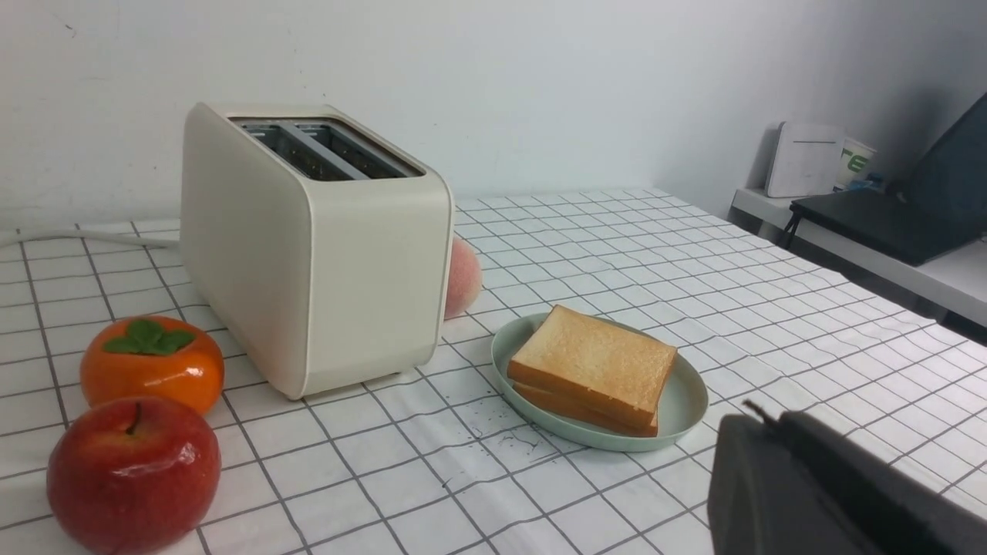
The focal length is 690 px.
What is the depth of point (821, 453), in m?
0.100
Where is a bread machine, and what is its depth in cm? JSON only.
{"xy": [317, 245], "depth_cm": 43.5}
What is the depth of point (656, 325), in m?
0.743
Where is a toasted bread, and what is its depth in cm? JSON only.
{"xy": [587, 361], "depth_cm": 55.6}
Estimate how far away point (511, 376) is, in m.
0.528
